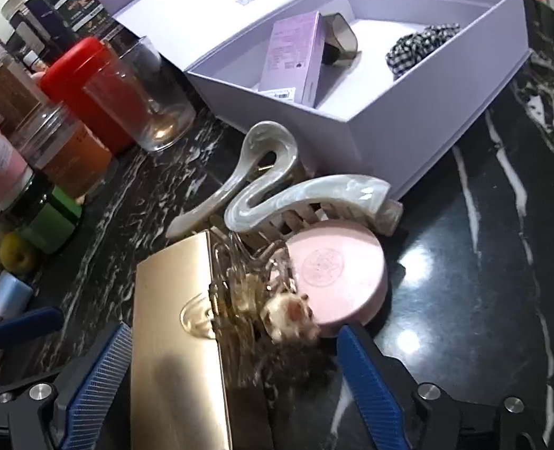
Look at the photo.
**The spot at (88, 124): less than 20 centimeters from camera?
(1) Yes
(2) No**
2

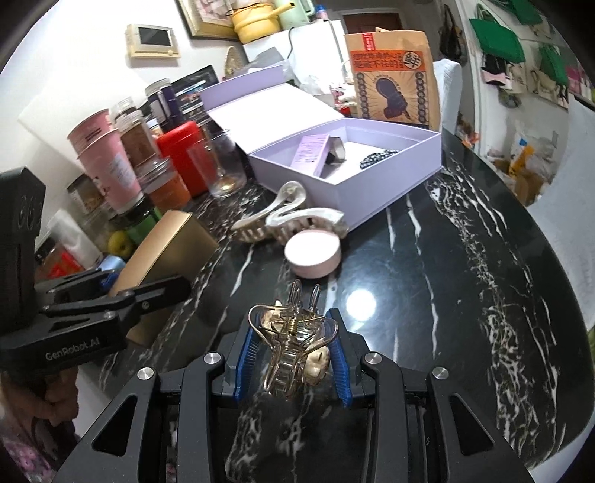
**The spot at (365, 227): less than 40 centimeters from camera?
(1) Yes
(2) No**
1

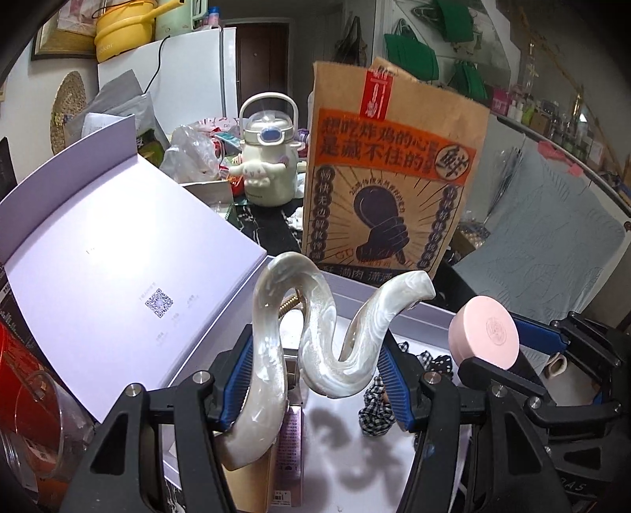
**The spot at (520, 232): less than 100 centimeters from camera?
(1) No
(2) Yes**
2

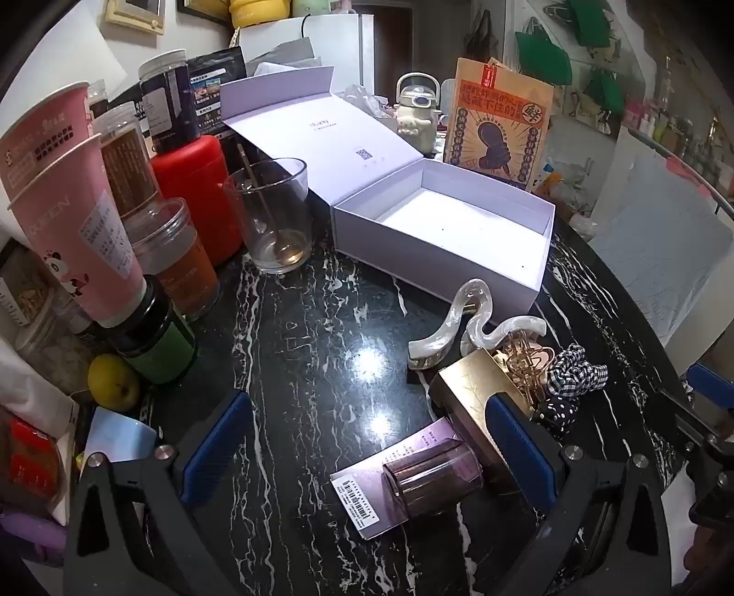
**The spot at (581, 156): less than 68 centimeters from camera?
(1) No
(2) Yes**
1

